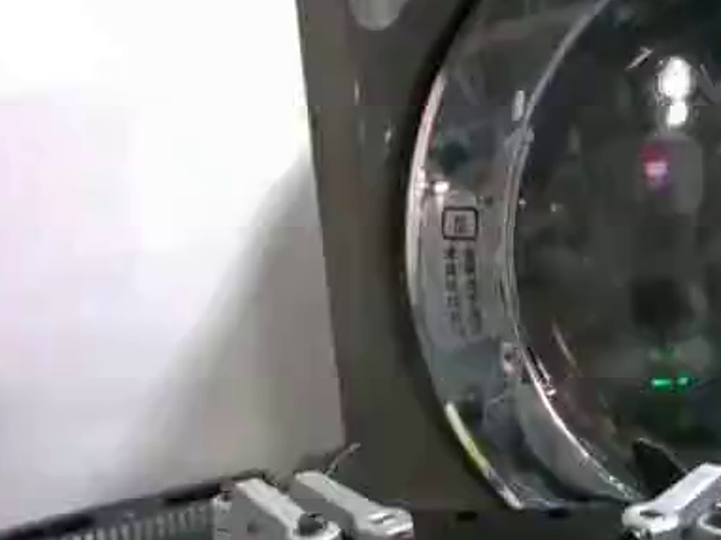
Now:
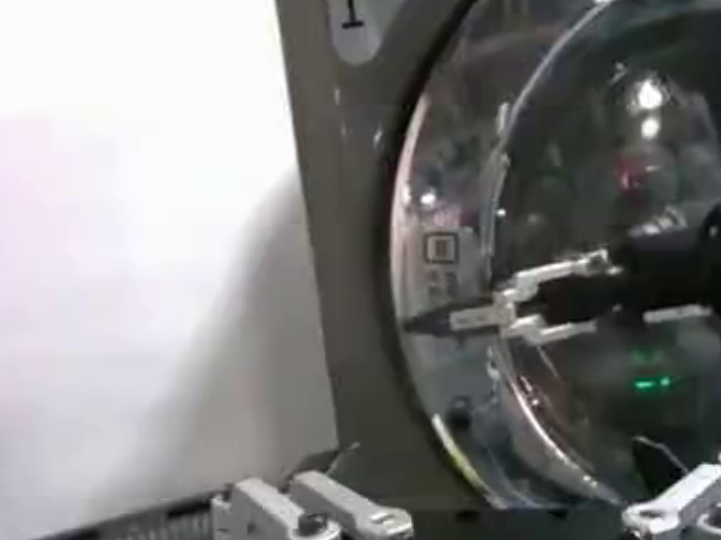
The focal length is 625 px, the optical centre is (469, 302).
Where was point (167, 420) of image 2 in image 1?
[167, 407]
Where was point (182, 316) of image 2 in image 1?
[185, 302]
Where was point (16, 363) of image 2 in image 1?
[16, 344]
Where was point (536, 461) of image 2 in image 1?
[549, 458]
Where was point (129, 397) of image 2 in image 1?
[129, 383]
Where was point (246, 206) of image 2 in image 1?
[254, 192]
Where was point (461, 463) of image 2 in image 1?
[475, 455]
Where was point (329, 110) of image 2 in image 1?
[344, 80]
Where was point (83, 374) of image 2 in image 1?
[84, 358]
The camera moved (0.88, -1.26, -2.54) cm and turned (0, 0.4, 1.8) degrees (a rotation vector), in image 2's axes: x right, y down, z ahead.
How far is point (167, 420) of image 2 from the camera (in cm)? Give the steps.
Same point in image 1: (167, 407)
Lens distortion: small
With the camera's turn undone = (167, 407) rotated by (0, -0.4, -1.8) degrees = (165, 417)
Parallax in y = 417 - 420 = -3 px, too small to triangulate
Depth by eye ≈ 135.6 cm
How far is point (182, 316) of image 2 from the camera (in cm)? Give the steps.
Same point in image 1: (185, 302)
Lens distortion: small
With the camera's turn undone = (185, 302) rotated by (0, -0.4, -1.8) degrees = (180, 311)
Parallax in y = 311 - 316 = -5 px, too small to triangulate
Depth by eye ≈ 132.9 cm
